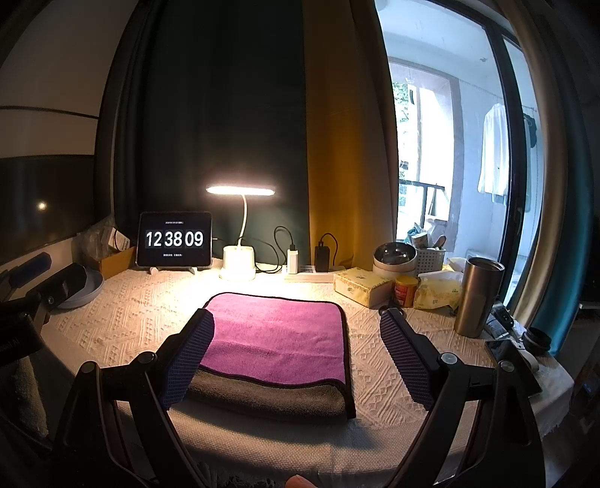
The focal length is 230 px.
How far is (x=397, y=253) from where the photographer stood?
0.600 metres

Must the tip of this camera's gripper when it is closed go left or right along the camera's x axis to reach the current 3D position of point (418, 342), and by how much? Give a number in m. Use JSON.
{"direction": "right", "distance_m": 0.048}

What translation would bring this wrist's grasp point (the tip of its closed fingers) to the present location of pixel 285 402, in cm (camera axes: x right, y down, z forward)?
(-1.5, 15.1, 10.0)

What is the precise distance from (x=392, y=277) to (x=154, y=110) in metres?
0.917

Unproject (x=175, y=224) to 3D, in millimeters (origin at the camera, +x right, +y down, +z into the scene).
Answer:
(-386, -66, 661)

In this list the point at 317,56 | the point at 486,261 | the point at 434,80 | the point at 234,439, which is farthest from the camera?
the point at 434,80

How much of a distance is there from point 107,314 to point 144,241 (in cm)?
30.7

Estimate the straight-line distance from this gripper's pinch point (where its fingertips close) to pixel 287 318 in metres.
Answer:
0.346

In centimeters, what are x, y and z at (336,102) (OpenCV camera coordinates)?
(11.5, -40.7, 56.4)

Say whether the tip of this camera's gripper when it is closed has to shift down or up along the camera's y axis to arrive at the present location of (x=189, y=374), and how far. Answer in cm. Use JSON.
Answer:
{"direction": "down", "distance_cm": 1.7}

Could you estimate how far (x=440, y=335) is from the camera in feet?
1.223

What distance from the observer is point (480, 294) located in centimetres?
32.5

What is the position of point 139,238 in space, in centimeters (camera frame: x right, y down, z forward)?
(-49.7, -2.1, 60.8)

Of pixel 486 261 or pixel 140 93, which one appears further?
pixel 140 93

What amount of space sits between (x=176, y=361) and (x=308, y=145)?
0.653 metres

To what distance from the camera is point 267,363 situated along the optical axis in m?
0.320

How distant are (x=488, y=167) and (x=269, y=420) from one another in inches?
85.40

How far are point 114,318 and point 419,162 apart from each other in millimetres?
2708

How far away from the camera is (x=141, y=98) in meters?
0.562

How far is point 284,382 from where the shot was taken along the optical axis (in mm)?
283

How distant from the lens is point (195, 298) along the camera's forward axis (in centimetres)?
50.3

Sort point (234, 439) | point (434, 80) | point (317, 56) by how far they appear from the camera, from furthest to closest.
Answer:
point (434, 80) > point (317, 56) > point (234, 439)

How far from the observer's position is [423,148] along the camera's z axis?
2.092m

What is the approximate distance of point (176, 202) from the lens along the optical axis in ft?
2.270

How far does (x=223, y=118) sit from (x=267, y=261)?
47.6 centimetres

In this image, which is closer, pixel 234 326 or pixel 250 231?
pixel 234 326
